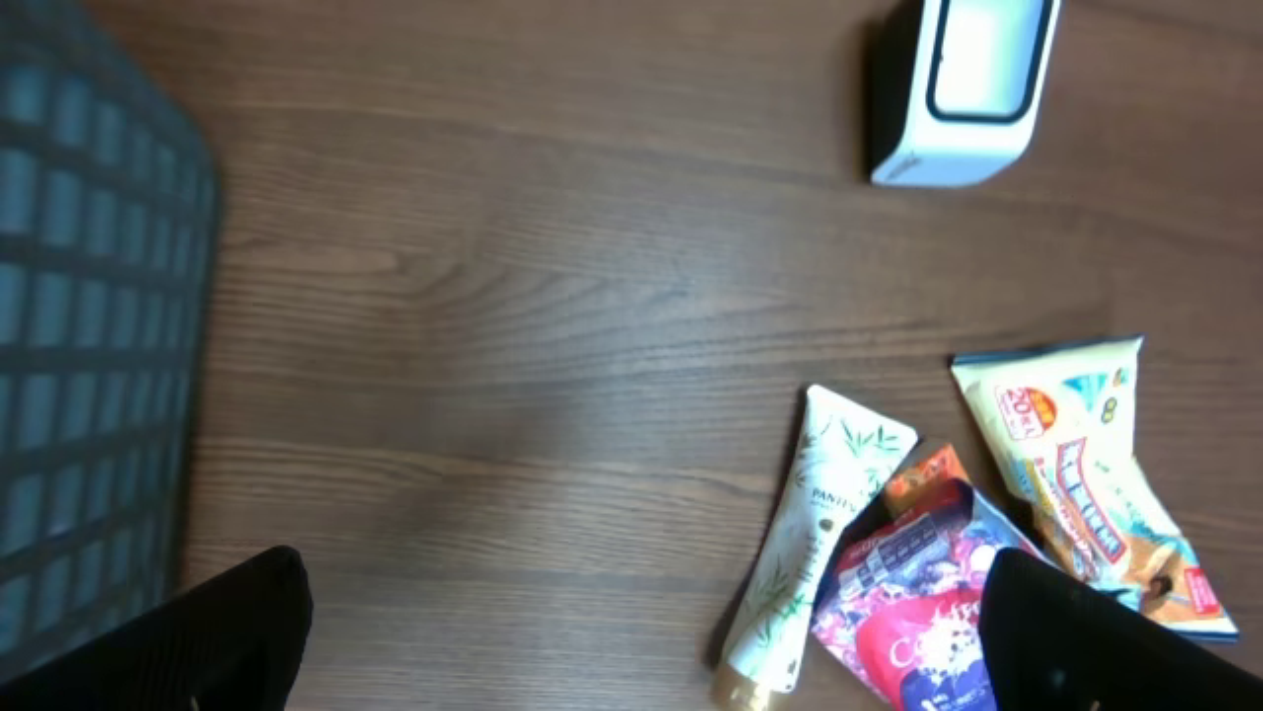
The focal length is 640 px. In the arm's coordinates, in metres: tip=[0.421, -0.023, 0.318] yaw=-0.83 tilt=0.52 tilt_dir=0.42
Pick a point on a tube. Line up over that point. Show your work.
Tube: at (853, 443)
Going straight down, the gripper lands at: (542, 425)
Gap right in the picture ≈ 0.197 m
Gap up in the picture ≈ -0.010 m
Picture right, in the arm's axes = (cos(yaw), sin(yaw)) = (cos(-0.83), sin(-0.83)) = (0.675, -0.738)
Picture up, in the arm's axes = (-sin(yaw), cos(yaw)) = (0.738, 0.675)
Move = gap right × picture right + gap up × picture up = 0.197 × (0.675, -0.738) + (-0.010) × (0.738, 0.675) = (0.126, -0.152) m
New position = tip + move = (0.421, -0.023) + (0.126, -0.152) = (0.547, -0.175) m
Length of the move = √(0.126² + (-0.152)²) = 0.197 m
Lined up before the move (within 0.02 m)? 0.197 ≥ 0.02, so no
